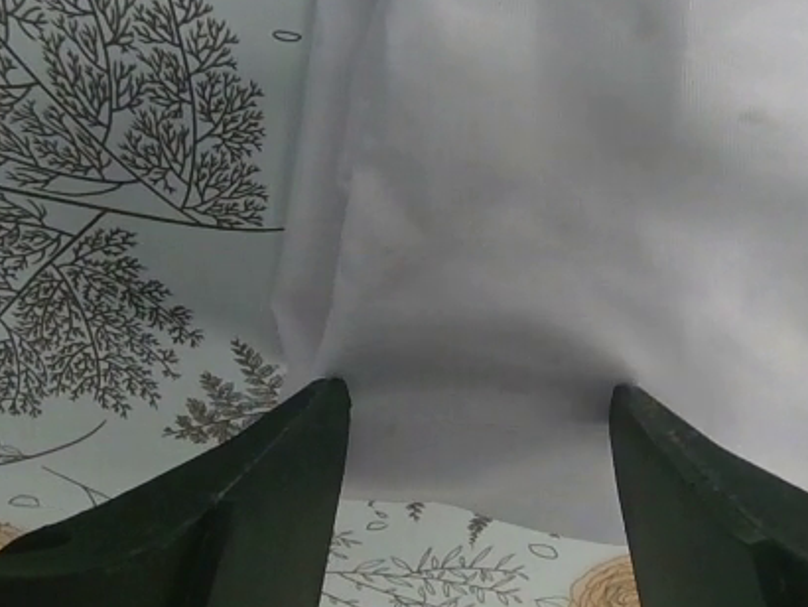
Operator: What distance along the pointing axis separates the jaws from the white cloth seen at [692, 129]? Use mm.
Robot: 30
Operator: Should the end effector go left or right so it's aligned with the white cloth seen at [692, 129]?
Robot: right
